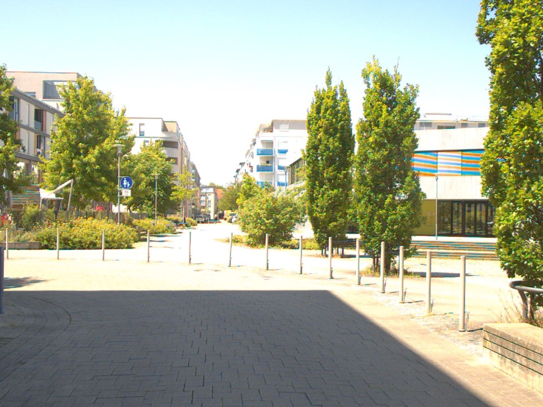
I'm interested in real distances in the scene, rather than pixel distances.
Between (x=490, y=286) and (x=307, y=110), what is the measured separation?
41.9 ft

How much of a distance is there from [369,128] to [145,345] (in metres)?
11.4

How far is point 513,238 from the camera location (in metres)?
8.90

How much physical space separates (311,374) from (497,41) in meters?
5.11

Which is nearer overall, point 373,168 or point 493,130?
point 493,130

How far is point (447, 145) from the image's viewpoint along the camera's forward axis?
180ft

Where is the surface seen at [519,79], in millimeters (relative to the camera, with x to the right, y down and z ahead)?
(3391, -1616, 9366)

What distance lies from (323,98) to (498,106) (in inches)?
702

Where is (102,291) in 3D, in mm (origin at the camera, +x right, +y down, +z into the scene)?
(-3444, 1714, 13891)

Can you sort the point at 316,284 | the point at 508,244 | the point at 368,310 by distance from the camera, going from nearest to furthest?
the point at 508,244, the point at 368,310, the point at 316,284

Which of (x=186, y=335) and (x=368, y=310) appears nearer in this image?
(x=186, y=335)

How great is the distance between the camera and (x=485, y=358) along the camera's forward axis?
7.60 m

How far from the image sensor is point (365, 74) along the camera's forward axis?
18.2m

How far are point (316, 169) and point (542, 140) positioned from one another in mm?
18029

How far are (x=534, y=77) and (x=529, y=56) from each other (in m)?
0.40

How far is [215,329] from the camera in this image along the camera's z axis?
28.9 ft

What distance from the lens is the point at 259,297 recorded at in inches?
508

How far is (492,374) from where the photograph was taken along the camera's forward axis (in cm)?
684

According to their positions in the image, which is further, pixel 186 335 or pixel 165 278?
pixel 165 278

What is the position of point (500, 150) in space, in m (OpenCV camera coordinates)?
(3.07, -0.67, 9.15)

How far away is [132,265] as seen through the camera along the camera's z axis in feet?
68.2

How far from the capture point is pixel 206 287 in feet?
48.1

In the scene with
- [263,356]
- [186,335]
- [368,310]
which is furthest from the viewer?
[368,310]
